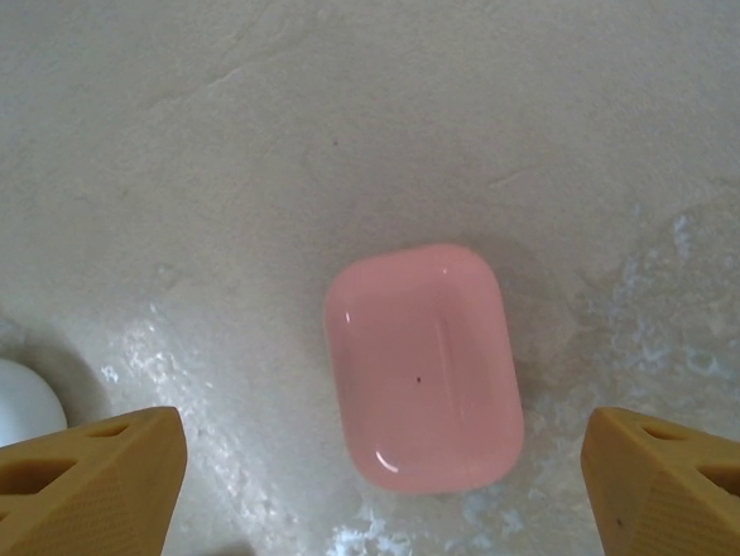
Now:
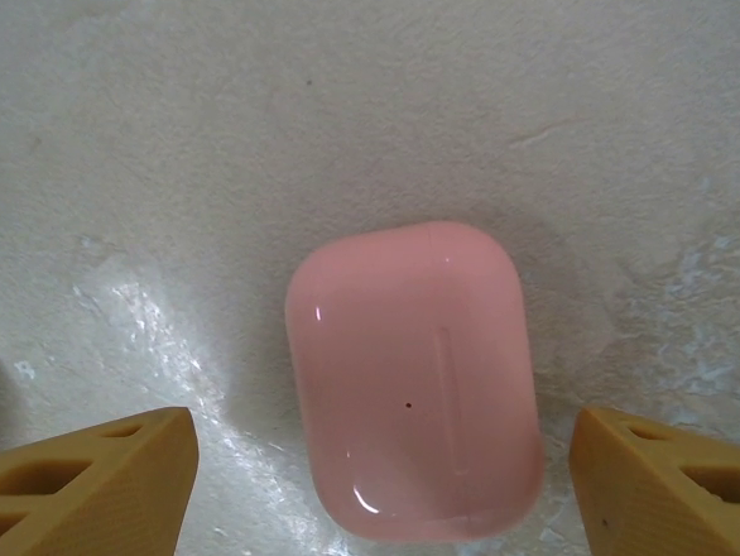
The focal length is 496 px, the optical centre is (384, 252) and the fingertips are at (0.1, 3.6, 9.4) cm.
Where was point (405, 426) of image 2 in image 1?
[416, 397]
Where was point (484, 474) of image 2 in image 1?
[477, 432]
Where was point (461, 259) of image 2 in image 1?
[455, 271]
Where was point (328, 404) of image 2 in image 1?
[357, 382]
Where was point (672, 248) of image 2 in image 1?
[616, 259]
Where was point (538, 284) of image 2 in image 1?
[516, 291]
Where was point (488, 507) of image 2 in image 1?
[482, 463]
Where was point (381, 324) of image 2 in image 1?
[396, 320]
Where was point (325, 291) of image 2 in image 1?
[352, 298]
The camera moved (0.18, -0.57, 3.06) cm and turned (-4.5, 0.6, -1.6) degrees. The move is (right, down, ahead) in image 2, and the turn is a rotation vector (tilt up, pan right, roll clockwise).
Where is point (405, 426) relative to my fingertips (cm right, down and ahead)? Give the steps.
Match in image 1: (416, 397)
Lens distortion: small
Corrected for the turn = (416, 397) rotated by (4.5, -0.6, 1.6) degrees = (407, 356)
Shift in y = 356 - 426 = -70 px
Pixels from centre = 356 - 252 = 104 px
Depth = (focal length * move down - pixels from centre * move ahead) / shift = (496 * (-0.57) - 104 * 3.06) / (-70) = (-282.72 - 318.24) / (-70) = -600.96 / (-70) = 8.6 cm
Right of the camera = (x - centre x) * depth / focal length = (405 - 384) * 8.6 / 496 = 0.4 cm
Down from the camera = (y - centre y) * depth / focal length = (426 - 252) * 8.6 / 496 = 3.0 cm
From the fingertips = (right, down, depth) - fingertips = (0.4, 3.0, 8.6) - (0.1, 3.6, 9.4) = (0.3, -0.6, -0.8) cm
Between the fingers? yes
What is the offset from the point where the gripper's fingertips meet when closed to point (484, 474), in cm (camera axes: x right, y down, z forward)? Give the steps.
Match in image 1: (477, 432)
Lens distortion: small
Corrected for the turn = (477, 432) rotated by (4.5, -0.6, 1.6) degrees = (465, 391)
Shift in y = 391 - 474 = -83 px
Pixels from centre = 391 - 252 = 139 px
Depth = (focal length * move down - pixels from centre * move ahead) / shift = (496 * (-0.57) - 139 * 3.06) / (-83) = (-282.72 - 425.34) / (-83) = -708.06 / (-83) = 8.5 cm
Right of the camera = (x - centre x) * depth / focal length = (484 - 384) * 8.5 / 496 = 1.7 cm
Down from the camera = (y - centre y) * depth / focal length = (474 - 252) * 8.5 / 496 = 3.8 cm
From the fingertips = (right, down, depth) - fingertips = (1.7, 3.8, 8.5) - (0.1, 3.6, 9.4) = (1.6, 0.2, -0.9) cm
Between the fingers? yes
